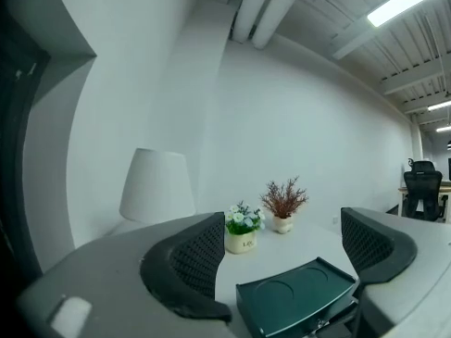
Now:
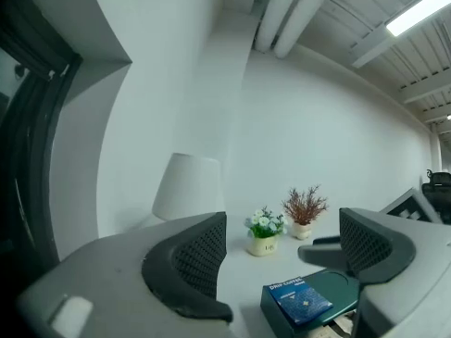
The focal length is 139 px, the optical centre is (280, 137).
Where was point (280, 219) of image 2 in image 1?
[257, 214]
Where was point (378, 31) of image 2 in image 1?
[359, 22]
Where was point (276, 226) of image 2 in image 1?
[253, 221]
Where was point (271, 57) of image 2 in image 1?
[249, 48]
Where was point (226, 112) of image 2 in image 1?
[200, 105]
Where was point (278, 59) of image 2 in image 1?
[256, 50]
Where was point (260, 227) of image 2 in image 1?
[235, 223]
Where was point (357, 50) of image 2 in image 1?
[338, 41]
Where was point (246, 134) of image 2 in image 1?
[224, 128]
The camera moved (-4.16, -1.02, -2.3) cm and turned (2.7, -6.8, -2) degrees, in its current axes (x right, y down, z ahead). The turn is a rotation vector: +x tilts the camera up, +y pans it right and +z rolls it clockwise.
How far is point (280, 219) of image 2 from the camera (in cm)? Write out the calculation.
Match in image 1: (257, 214)
Lens distortion: too large to triangulate
Estimated depth ≈ 51.6 cm
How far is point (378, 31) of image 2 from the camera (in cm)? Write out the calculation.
Match in image 1: (359, 22)
Lens distortion: too large to triangulate
Estimated depth ≈ 129.6 cm
